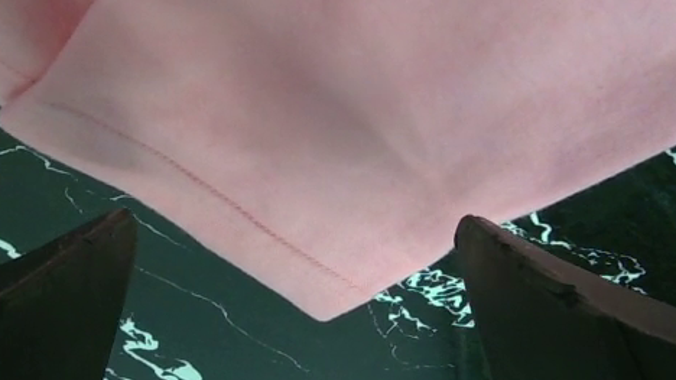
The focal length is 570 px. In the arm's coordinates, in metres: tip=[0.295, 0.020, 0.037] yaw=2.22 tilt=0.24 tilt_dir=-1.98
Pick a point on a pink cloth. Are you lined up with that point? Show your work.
Pink cloth: pixel (332, 31)
Where the gripper would land: (307, 172)
Gap right in the image ≈ 0.006 m
Gap up in the image ≈ 0.046 m
Image right, in the arm's axes = (cos(yaw), sin(yaw)) = (cos(2.22), sin(2.22)) = (-0.605, 0.797)
Image up, in the arm's axes = (-sin(yaw), cos(yaw)) = (-0.797, -0.605)
Move = gap right × image right + gap up × image up = 0.006 × (-0.605, 0.797) + 0.046 × (-0.797, -0.605) = (-0.040, -0.023) m
Goal = tip + move = (0.295, 0.020) + (-0.040, -0.023) = (0.255, -0.003) m
Distance to move = √((-0.040)² + (-0.023)²) = 0.046 m
Lined up (within 0.02 m)? 0.046 ≥ 0.02, so no
